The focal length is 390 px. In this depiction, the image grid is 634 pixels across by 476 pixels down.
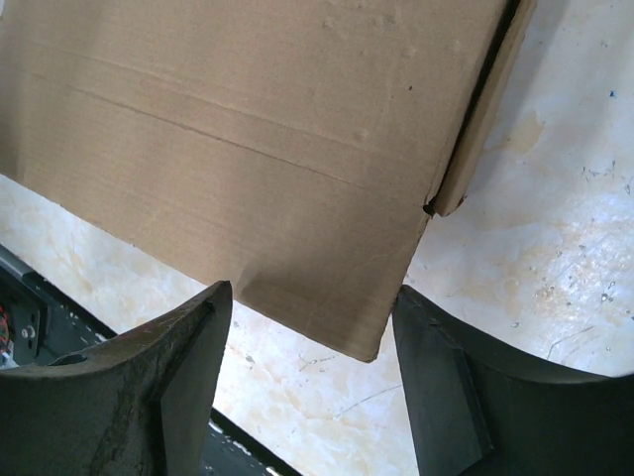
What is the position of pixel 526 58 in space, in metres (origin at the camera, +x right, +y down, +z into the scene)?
(0.098, -0.086, 0.180)

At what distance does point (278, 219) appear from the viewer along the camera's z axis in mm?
147

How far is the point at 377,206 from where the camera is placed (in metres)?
0.13

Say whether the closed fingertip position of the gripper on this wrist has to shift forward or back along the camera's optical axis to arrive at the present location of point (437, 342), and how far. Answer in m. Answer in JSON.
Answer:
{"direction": "back", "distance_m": 0.054}

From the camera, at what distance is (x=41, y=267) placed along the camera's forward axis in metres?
0.39

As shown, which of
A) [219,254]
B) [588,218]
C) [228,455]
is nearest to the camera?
[219,254]

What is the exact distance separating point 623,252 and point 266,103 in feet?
0.57

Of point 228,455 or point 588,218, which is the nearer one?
point 588,218

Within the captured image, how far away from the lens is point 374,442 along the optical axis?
0.26m

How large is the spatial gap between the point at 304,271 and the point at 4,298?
1.424 feet

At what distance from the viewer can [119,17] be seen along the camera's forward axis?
0.560 ft

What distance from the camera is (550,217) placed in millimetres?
190

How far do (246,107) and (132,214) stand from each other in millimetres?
75

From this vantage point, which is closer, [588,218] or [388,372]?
[588,218]

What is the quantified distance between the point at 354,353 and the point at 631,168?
150mm

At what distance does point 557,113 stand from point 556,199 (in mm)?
40

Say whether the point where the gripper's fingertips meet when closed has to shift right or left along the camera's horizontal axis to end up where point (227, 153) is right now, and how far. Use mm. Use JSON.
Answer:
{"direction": "left", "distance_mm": 32}

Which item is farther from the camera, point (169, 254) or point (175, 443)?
point (169, 254)

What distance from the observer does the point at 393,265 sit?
0.436ft

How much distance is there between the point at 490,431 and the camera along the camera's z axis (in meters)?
0.07

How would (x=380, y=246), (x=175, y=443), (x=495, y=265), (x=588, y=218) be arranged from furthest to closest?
(x=495, y=265) → (x=588, y=218) → (x=380, y=246) → (x=175, y=443)

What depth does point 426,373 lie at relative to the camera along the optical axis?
104mm

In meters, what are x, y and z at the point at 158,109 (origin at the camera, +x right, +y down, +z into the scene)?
(-0.068, -0.057, 0.166)

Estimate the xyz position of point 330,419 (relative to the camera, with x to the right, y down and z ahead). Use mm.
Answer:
(9, 126, 273)

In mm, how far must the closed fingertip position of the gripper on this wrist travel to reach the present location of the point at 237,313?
155

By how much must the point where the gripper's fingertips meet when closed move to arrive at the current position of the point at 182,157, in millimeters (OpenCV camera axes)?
(-53, -55, 14)

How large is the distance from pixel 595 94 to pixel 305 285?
0.15 meters
